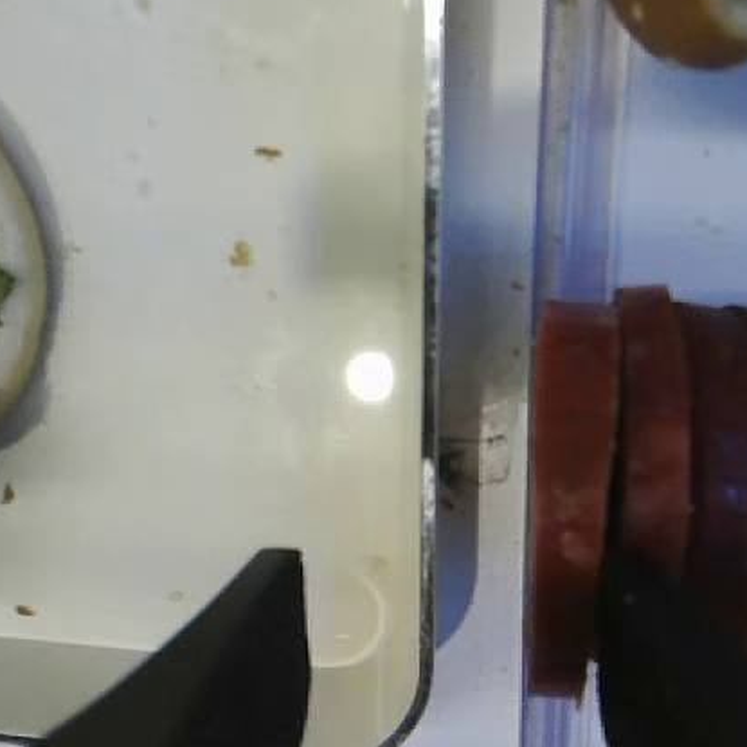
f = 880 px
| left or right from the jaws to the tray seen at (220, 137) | left |
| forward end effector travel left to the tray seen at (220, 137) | 7.9 centimeters |
